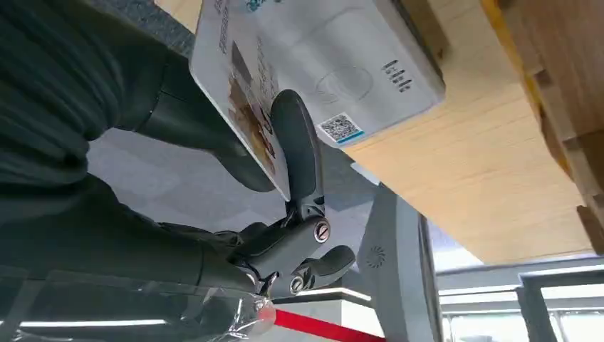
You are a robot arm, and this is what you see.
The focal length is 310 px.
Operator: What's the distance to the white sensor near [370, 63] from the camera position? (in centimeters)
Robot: The depth is 15.9 cm.
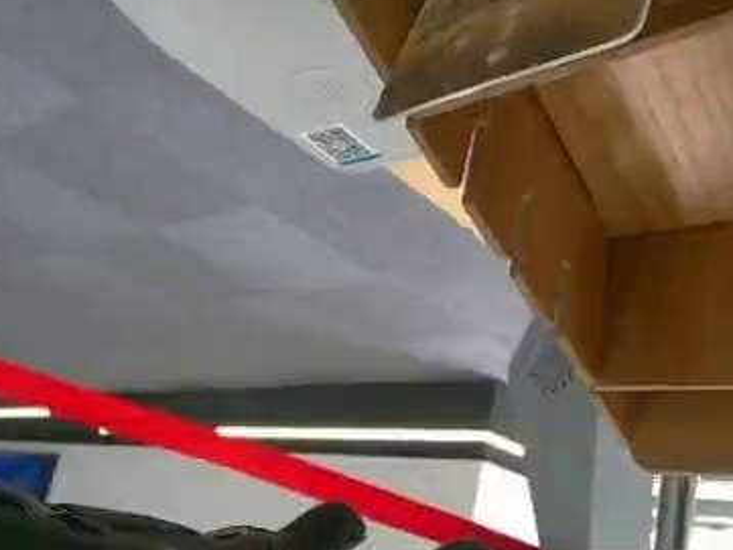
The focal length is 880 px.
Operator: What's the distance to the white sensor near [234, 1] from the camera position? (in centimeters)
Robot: The depth is 27.5 cm.
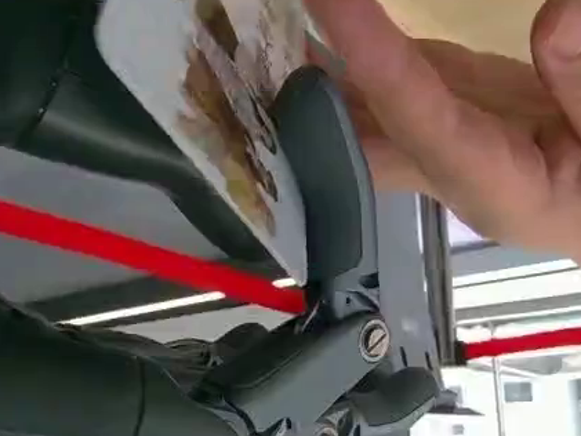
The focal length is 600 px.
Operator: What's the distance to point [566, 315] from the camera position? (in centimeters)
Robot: The depth is 324.4 cm.
